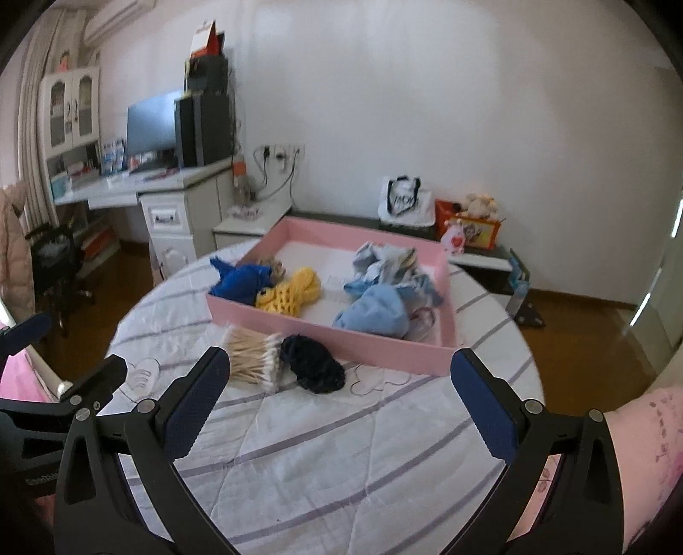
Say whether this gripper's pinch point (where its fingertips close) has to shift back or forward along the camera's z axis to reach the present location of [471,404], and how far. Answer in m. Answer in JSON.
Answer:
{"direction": "back", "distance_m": 0.049}

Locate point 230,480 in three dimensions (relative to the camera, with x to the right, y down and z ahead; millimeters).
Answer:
(-88, 167, 154)

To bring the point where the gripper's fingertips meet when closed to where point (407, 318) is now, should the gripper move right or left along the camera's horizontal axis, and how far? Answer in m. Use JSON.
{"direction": "right", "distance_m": 0.065}

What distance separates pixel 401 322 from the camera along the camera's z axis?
9.59 inches

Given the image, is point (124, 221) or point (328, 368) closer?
point (328, 368)

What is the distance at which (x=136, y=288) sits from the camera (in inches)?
56.23

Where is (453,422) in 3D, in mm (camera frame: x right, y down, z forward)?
(112, 143, 211)

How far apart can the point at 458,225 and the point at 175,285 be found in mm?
1184

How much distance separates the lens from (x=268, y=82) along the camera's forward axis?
3.638 ft

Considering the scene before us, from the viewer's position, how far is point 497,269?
1.139 m

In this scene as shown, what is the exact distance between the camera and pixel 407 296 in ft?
1.014

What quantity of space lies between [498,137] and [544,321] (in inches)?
48.40

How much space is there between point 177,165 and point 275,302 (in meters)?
1.324

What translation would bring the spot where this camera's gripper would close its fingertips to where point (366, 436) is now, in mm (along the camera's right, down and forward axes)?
(24, 106, 73)

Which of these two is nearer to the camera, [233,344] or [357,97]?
[233,344]

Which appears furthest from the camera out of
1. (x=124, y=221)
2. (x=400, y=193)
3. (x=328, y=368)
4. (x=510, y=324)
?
(x=124, y=221)

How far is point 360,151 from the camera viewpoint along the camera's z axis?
50.64 inches

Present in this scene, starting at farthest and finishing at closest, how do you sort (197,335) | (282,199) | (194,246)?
(282,199) > (194,246) > (197,335)

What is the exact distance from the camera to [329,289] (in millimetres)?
381

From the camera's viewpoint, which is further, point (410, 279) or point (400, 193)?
point (400, 193)

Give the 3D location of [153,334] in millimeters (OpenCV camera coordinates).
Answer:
(-242, 77, 276)

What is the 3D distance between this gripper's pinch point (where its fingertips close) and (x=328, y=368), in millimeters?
133

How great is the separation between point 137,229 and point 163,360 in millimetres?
2157

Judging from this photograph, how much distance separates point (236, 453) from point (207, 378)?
0.154 metres

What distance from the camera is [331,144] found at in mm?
1283

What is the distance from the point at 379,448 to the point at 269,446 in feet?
0.310

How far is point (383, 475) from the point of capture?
170mm
